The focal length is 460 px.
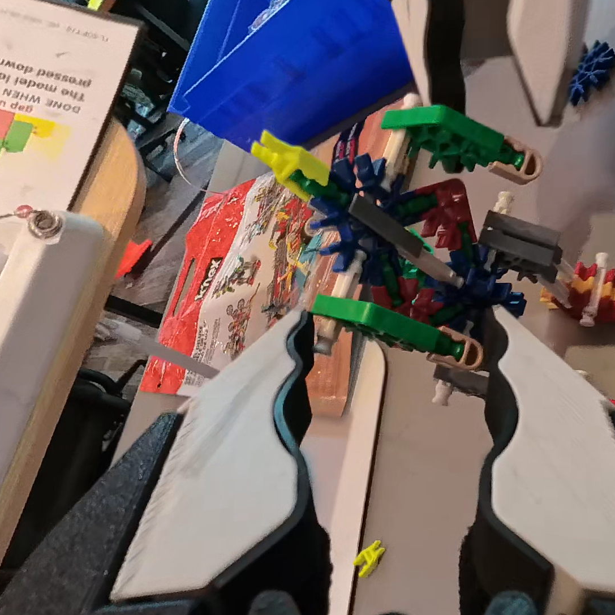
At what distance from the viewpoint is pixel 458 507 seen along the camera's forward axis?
202mm

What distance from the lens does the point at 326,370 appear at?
0.995 ft

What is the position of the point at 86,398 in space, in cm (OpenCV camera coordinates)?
(-53.7, 24.8, 128.9)

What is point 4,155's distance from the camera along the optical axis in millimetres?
239

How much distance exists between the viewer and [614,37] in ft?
0.802

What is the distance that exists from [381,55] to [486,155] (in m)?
0.273

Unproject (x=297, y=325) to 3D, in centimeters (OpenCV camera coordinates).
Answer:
(-0.1, 0.6, 12.4)

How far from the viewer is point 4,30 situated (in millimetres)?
258

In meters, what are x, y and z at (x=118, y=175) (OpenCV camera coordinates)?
(-0.079, -0.056, 0.236)

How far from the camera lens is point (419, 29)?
163 millimetres

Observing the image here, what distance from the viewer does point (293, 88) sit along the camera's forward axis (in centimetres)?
42.6

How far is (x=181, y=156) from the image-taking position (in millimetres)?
3610

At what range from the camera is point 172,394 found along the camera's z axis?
0.485m
